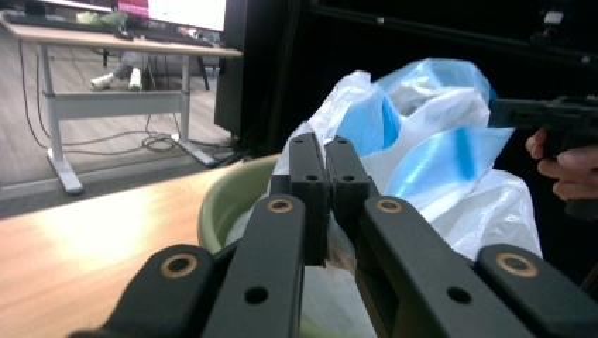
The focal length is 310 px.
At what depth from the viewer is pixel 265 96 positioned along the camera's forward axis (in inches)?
75.99

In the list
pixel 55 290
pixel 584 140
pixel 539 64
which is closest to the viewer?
pixel 584 140

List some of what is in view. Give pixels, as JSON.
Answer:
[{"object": "film", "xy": [339, 244]}]

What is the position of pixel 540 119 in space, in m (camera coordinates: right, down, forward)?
(0.207, -0.043, 0.259)

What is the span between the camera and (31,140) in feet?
6.022

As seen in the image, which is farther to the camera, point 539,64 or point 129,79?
point 129,79

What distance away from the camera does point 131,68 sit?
2.968 meters

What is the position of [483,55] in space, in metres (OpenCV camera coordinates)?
(0.664, -0.410, 1.094)

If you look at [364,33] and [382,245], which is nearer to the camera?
[382,245]

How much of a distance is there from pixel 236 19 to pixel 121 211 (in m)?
1.693

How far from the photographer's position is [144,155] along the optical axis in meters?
1.959

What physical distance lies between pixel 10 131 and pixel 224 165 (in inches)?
51.83

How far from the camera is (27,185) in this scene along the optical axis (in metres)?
1.446

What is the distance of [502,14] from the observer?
1.038 metres

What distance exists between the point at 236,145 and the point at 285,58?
94.0 cm

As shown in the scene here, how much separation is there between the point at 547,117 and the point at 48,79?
190.4 centimetres

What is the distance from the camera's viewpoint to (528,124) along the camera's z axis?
264 mm

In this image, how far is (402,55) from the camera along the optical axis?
1331mm
